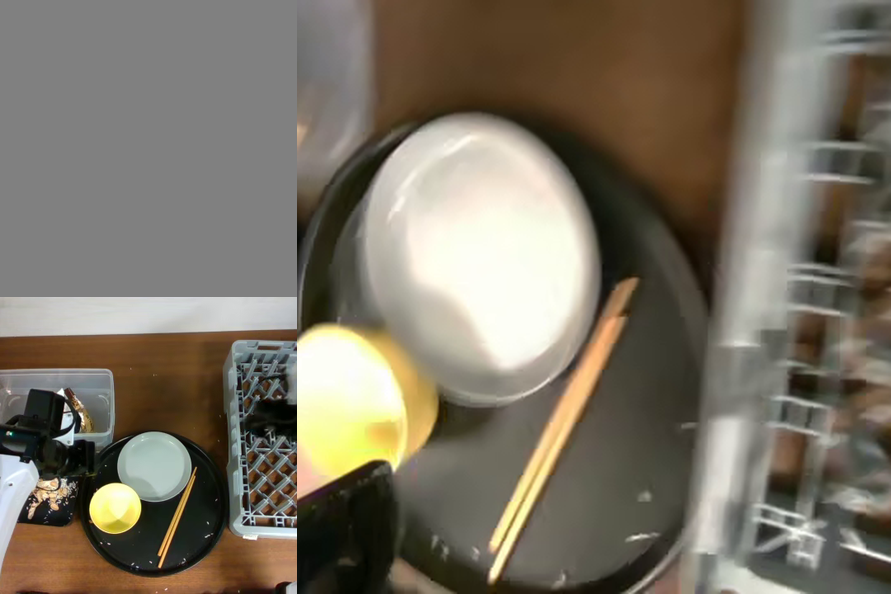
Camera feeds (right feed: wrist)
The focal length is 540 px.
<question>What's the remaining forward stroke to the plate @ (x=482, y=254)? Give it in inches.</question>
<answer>10.9 inches</answer>
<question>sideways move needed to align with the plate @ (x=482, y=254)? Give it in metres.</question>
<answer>0.119 metres left</answer>
